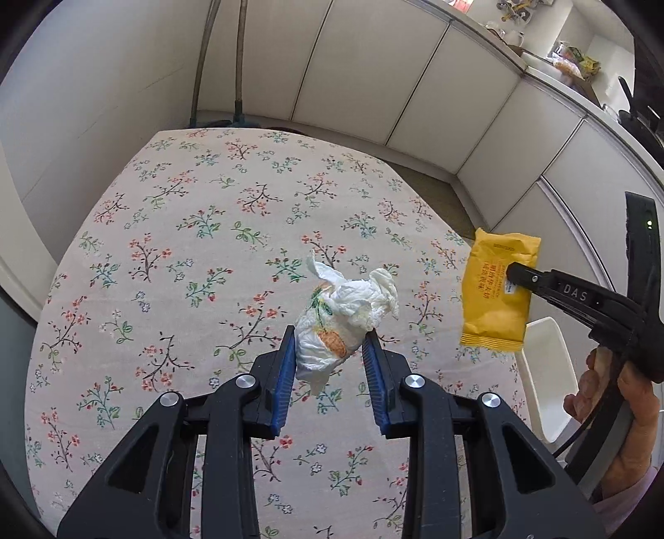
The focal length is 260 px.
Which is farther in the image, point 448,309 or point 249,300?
point 448,309

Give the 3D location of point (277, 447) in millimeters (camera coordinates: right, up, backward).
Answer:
(-44, -141, -167)

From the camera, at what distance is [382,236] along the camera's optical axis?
343mm

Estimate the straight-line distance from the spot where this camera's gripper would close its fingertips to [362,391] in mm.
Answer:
119

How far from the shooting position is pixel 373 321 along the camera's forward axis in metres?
0.110

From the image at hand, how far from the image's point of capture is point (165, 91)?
46.6 cm

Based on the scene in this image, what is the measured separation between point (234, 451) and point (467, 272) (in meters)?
0.245

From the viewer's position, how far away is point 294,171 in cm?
35.1

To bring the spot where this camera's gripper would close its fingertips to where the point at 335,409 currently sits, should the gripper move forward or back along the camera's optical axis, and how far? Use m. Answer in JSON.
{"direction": "forward", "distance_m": 0.070}

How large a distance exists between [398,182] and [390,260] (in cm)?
20.6

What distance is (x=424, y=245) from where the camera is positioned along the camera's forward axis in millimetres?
366

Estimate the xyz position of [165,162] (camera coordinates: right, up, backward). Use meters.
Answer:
(-0.248, 0.162, -0.298)

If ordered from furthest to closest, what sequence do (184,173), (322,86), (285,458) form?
(322,86) > (184,173) > (285,458)

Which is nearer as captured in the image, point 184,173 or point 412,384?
point 412,384

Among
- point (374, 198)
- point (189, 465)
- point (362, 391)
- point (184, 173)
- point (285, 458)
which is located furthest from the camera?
point (374, 198)

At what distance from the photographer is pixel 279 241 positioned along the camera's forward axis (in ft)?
0.930

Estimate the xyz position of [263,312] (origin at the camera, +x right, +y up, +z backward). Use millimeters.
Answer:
(-64, -39, -232)

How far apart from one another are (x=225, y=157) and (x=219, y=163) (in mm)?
18

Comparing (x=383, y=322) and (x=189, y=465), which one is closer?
(x=189, y=465)

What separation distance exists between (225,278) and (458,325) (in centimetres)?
28.5

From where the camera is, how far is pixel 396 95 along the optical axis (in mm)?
782

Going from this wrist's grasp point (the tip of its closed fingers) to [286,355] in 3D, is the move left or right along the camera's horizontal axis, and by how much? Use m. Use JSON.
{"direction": "left", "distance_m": 0.018}

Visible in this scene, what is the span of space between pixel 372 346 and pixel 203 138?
41.9 cm

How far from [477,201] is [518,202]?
0.227 m

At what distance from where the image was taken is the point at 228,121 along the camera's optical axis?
672 millimetres

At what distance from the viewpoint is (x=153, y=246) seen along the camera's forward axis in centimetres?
22.5

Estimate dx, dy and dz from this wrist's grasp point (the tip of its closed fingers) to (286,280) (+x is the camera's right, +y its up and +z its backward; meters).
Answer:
(-0.046, 0.025, -0.129)
